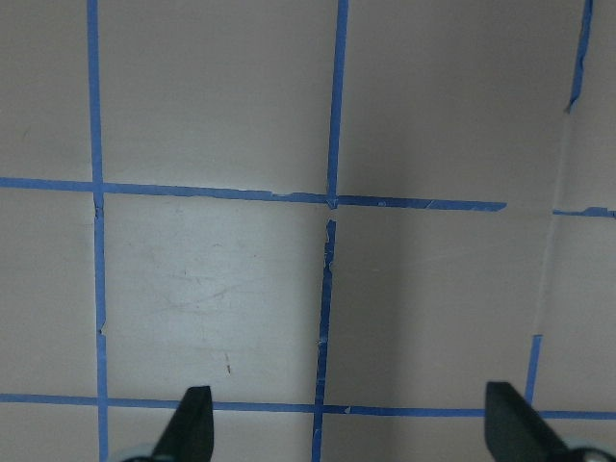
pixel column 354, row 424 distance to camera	20 inches.
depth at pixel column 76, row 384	19 inches.
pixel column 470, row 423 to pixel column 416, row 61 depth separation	3 inches.
